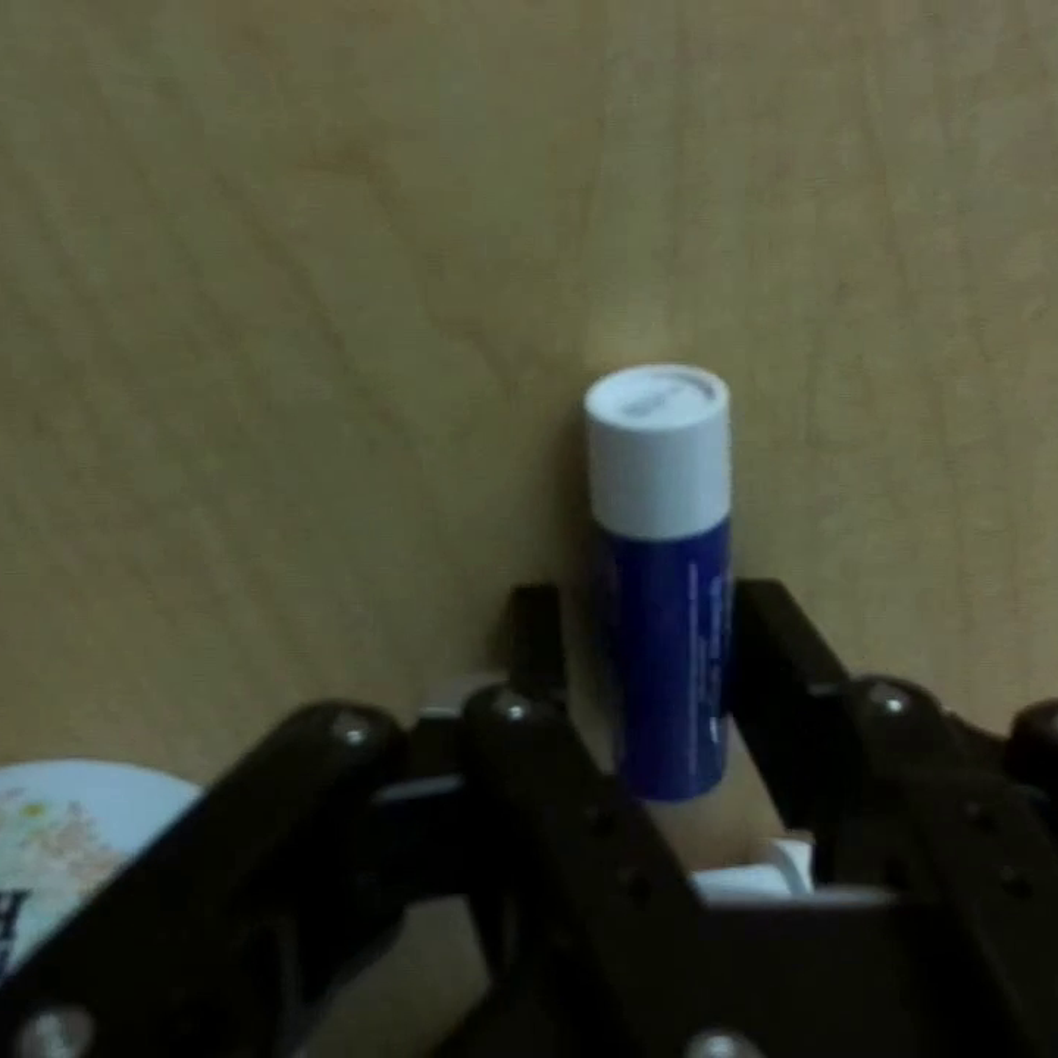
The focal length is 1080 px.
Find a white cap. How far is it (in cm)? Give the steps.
Pixel: (657, 401)
Edge pixels: (654, 364), (664, 540)
Apparent span = sqrt((664 - 654)**2 + (540 - 364)**2) = 176 px
True span ~ 2.5 cm
Depth = focal length * true span / apparent span = 1080 * 2.5 / 176 = 15.3 cm
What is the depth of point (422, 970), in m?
0.213
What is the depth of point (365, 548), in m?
0.163
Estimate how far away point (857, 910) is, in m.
0.094
